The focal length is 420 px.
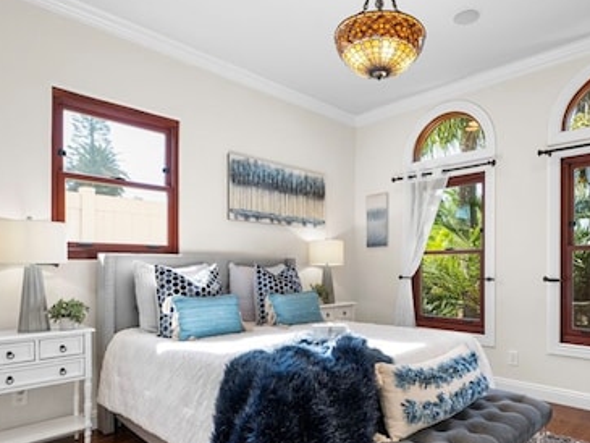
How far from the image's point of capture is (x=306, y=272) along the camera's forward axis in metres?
4.57

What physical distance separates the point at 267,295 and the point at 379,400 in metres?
1.92

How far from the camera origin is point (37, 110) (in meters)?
3.14

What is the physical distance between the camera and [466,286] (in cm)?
396

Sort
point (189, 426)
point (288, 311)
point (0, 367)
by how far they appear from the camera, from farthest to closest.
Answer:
point (288, 311)
point (0, 367)
point (189, 426)

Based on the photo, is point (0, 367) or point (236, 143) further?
point (236, 143)

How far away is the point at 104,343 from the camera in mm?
3094

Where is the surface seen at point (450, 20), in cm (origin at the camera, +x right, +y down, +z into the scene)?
(118, -148, 317)

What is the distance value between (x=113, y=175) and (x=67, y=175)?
320 millimetres

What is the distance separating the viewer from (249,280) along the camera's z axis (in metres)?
3.59

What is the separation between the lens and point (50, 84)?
10.5ft

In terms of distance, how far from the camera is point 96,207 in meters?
3.32

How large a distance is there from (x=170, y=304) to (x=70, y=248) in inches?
35.7

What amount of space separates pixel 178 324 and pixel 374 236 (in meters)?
2.71

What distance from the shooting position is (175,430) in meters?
2.12

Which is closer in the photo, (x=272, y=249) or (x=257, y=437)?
(x=257, y=437)

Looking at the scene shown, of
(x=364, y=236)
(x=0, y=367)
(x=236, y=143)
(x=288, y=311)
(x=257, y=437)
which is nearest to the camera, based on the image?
(x=257, y=437)

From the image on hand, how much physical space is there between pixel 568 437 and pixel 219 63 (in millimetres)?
4068

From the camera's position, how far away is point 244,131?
4.22m

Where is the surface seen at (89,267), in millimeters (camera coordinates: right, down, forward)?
(-1444, 356, 3214)

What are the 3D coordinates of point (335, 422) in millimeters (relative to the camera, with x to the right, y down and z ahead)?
(152, 745, 1460)

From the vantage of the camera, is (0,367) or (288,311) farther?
(288,311)

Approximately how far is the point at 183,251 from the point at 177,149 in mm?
856
